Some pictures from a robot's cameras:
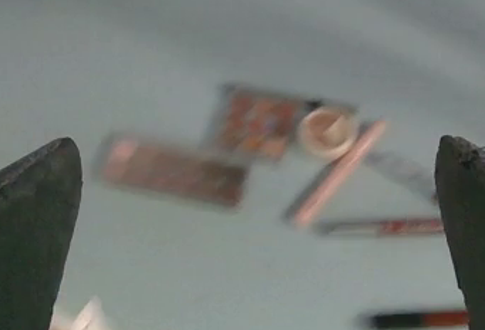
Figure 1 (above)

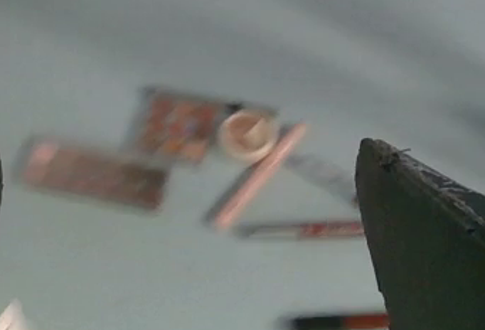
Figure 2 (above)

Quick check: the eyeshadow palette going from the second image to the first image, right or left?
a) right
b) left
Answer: a)
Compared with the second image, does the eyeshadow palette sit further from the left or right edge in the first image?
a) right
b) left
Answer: b)
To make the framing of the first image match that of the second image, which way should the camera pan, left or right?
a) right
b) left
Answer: a)
